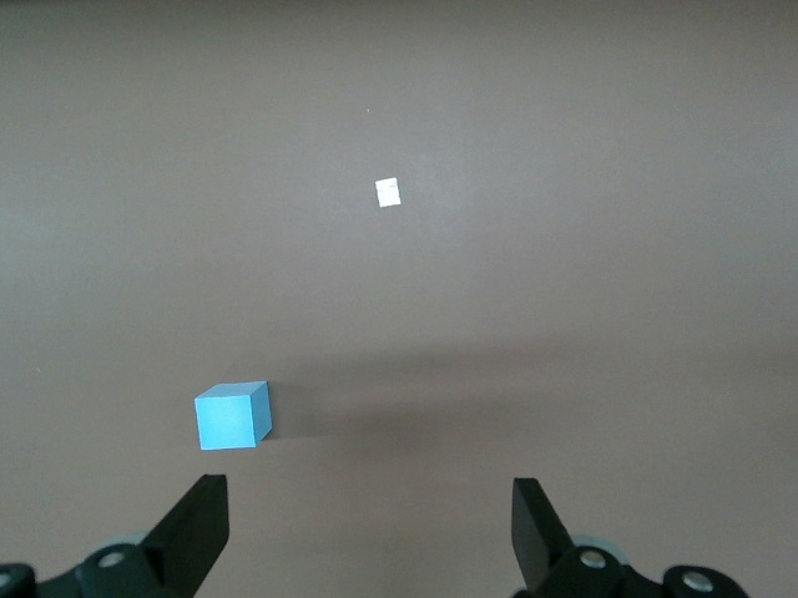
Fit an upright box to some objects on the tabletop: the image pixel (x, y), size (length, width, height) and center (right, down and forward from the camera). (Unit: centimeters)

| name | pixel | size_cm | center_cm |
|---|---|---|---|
| blue cube | [233, 415] | [6.8, 6.2, 6.4] | [-18.4, 12.6, 55.0] |

